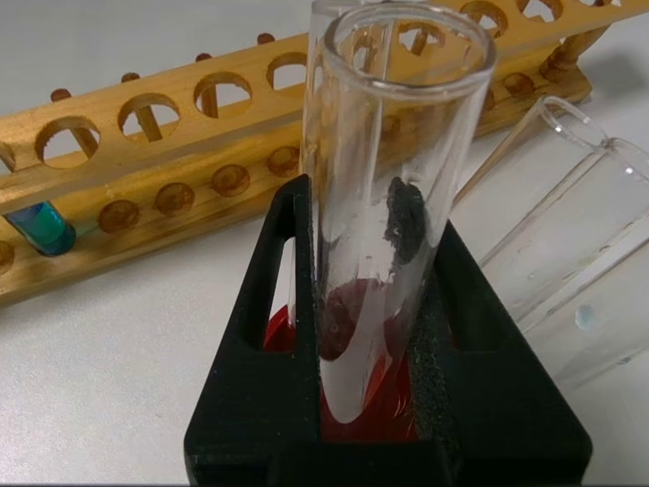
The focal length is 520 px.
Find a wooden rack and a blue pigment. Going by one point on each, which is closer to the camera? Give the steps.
Wooden rack: at (165, 183), depth ≈ 26.2 cm
Blue pigment: at (37, 221), depth ≈ 21.7 cm
Compare the depths: 21.7 < 26.2
Answer: blue pigment
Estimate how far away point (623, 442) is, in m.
0.24
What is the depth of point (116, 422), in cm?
22.8
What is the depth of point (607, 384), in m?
0.25
